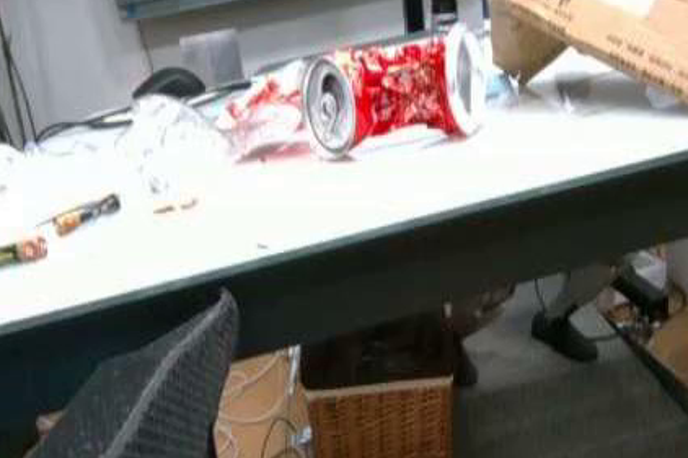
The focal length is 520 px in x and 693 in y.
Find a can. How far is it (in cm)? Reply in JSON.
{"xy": [361, 93], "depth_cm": 36.4}
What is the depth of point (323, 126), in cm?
37.6
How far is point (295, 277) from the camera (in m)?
0.27
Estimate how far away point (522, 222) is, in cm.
27.7
